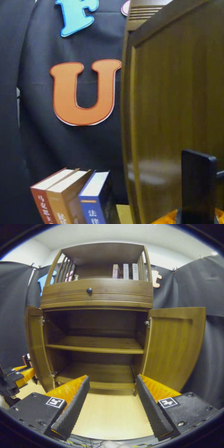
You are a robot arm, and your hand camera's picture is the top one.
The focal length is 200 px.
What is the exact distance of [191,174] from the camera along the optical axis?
0.111m

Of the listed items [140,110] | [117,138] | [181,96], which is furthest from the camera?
[117,138]

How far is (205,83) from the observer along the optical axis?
163mm

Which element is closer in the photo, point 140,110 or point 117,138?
point 140,110

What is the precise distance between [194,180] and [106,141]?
2.344 ft

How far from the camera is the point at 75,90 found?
84.7 centimetres

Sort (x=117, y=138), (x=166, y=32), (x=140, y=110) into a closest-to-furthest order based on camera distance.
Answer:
(x=166, y=32) → (x=140, y=110) → (x=117, y=138)

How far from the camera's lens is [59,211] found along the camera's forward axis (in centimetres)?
36.6

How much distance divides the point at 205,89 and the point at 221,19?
2.99 inches

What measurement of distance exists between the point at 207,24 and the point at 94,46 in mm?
736

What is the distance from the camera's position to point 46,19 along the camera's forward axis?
0.895 meters

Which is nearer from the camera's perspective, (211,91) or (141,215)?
(211,91)

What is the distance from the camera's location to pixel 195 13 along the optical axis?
175 millimetres

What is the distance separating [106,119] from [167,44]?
60.5cm

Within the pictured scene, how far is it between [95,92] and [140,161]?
556 millimetres

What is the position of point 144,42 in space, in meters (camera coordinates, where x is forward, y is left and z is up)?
(0.292, -0.043, 0.121)

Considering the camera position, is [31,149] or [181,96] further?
[31,149]

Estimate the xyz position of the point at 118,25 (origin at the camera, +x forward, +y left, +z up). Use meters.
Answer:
(0.821, 0.005, 0.427)

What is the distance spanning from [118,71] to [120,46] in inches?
4.90

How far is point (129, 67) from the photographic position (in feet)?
1.102

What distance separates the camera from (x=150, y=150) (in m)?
0.275

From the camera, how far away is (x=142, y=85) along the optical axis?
11.74 inches

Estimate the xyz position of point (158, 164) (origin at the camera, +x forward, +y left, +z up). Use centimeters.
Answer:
(25.2, -5.9, -7.9)
